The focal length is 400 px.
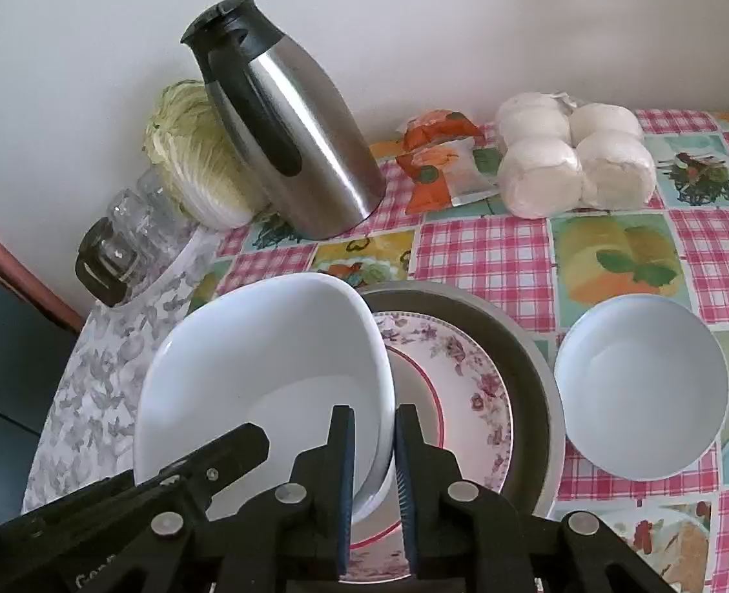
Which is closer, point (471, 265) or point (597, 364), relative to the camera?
point (597, 364)

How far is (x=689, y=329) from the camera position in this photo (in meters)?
0.183

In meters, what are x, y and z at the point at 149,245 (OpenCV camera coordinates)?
(-0.319, -0.079, 0.525)

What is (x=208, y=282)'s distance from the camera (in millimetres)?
489

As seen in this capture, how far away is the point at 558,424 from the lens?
0.183 metres

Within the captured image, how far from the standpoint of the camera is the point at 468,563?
59 millimetres

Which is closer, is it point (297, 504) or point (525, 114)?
point (297, 504)

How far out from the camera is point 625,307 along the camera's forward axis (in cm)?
20.9

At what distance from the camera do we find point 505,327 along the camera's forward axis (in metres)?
0.232

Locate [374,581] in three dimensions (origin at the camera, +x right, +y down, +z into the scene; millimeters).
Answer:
(5, 148, 168)

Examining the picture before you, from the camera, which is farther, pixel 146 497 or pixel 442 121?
pixel 442 121

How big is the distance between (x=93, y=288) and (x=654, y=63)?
850 mm

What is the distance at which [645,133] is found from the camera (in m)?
0.340

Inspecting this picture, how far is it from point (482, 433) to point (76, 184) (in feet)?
3.194

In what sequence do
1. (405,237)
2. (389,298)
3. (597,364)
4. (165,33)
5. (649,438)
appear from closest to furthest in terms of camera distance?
(649,438), (597,364), (389,298), (405,237), (165,33)

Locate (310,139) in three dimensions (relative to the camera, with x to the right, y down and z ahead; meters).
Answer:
(-0.051, -0.149, 0.353)

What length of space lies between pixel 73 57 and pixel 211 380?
0.696 m

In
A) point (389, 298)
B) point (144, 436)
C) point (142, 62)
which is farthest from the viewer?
point (142, 62)

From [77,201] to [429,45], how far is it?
34.53 inches

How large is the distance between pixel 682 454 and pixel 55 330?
5.620 feet

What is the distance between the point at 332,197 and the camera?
0.405 meters

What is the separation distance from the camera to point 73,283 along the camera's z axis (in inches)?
45.61

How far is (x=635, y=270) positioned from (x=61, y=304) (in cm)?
179.1
